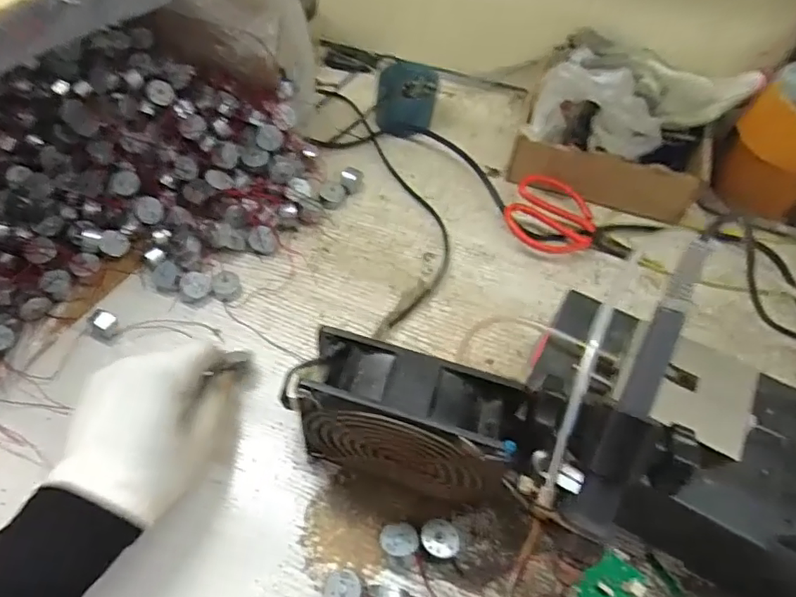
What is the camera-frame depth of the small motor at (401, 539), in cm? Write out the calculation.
Opposite edges: (378, 539), (419, 539)
Actual size across the line of sight ≈ 2.6 cm
Size in pixels = 419 - 378 = 41 px
Focal length ≈ 540 px
Distance = focal length × actual size / size in pixels = 540 × 2.6 / 41 = 34.2 cm
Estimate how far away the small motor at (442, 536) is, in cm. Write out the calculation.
Opposite edges: (420, 539), (460, 539)
Actual size across the line of sight ≈ 2.6 cm
Size in pixels = 460 - 420 = 40 px
Distance = focal length × actual size / size in pixels = 540 × 2.6 / 40 = 35.1 cm
